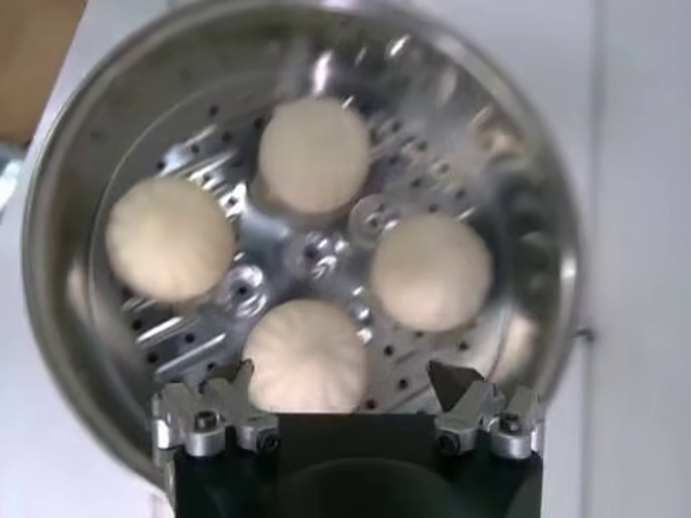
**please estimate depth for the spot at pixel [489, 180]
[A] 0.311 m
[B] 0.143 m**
A

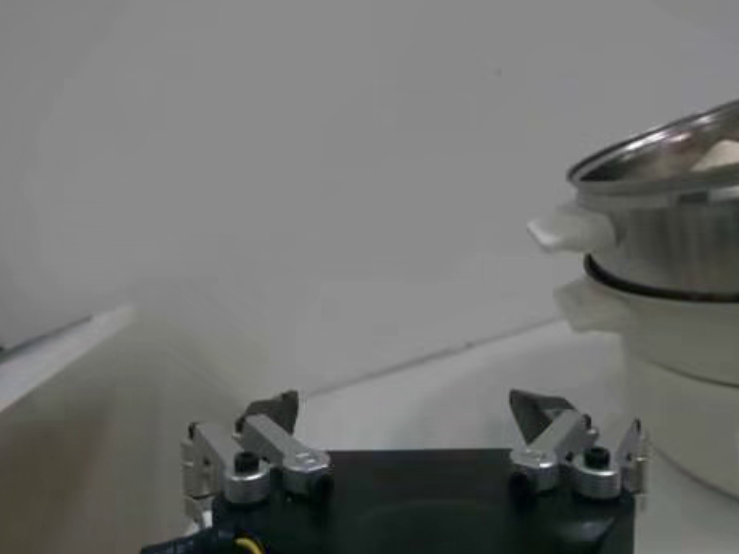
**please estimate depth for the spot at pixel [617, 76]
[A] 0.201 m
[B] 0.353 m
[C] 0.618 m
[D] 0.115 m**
C

